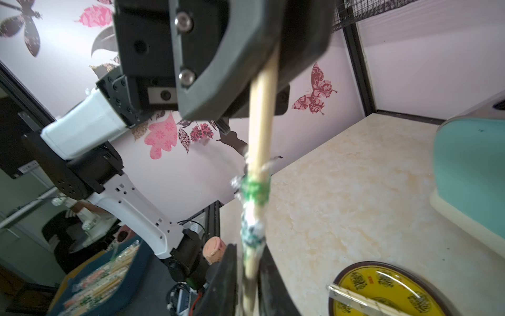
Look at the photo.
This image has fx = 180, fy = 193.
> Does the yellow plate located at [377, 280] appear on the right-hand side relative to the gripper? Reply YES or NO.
YES.
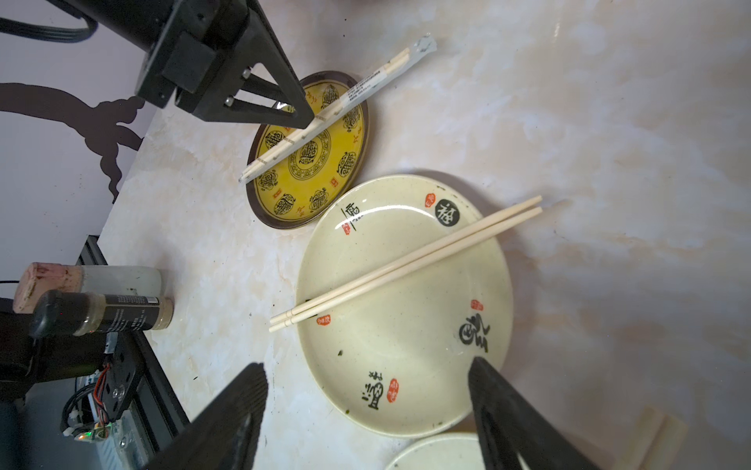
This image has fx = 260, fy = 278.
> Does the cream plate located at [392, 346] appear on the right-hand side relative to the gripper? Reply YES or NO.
YES.
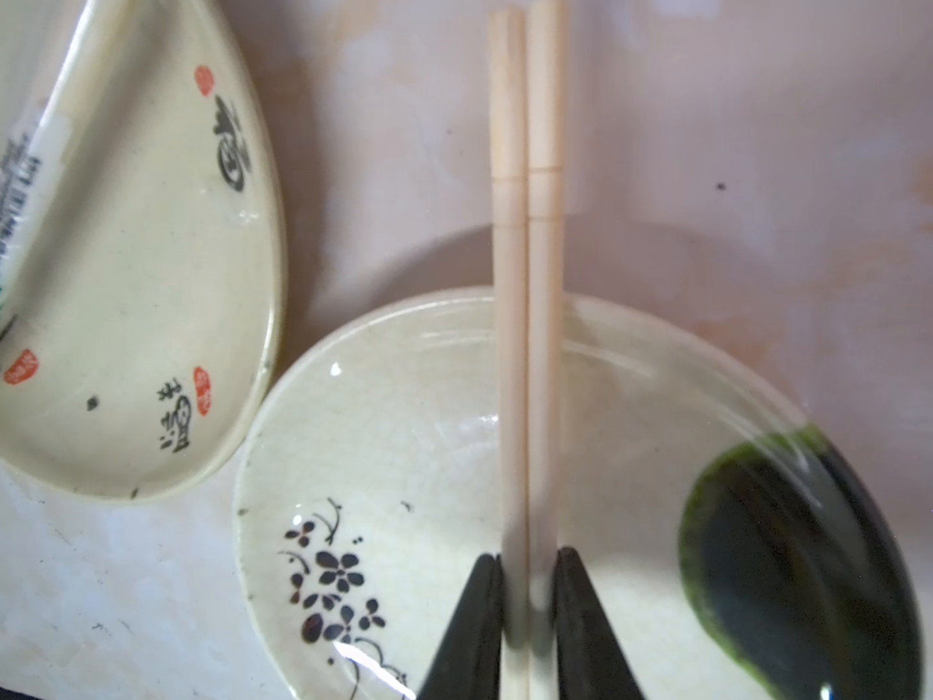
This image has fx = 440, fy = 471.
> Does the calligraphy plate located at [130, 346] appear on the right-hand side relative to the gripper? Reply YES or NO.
NO.
